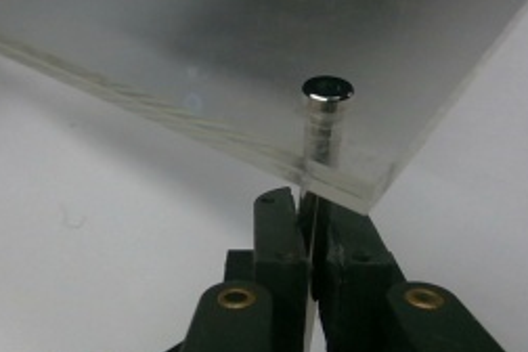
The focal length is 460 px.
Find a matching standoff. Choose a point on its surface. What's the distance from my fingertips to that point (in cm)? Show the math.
Where the fingertips would meet: pixel (301, 225), depth ≈ 11.2 cm
Matching standoff: pixel (325, 122), depth ≈ 7.1 cm
Ahead = object depth - fingertip depth = 7.1 - 11.2 = -4.1 cm
Right of the fingertips ≈ 0.1 cm
Down from the fingertips ≈ -1.8 cm
Distance = √(ahead² + right² + down²) = √((-4.1)² + 0.1² + (-1.8)²) = 4.5 cm
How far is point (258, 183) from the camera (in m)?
0.173
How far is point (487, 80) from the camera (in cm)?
18.8
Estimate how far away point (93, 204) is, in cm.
17.8
